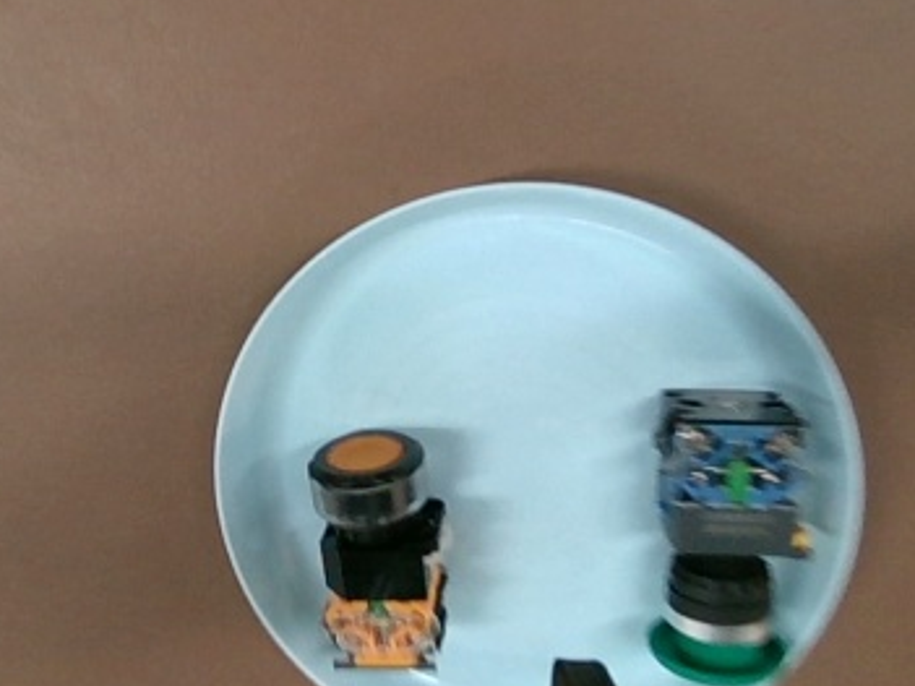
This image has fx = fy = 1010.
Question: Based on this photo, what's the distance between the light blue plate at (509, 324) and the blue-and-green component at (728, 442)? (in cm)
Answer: roughly 6.8 cm

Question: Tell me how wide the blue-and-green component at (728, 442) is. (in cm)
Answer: roughly 3.6 cm

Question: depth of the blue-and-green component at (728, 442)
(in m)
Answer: roughly 0.269 m

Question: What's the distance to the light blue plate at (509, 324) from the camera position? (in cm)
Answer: roughly 29.8 cm

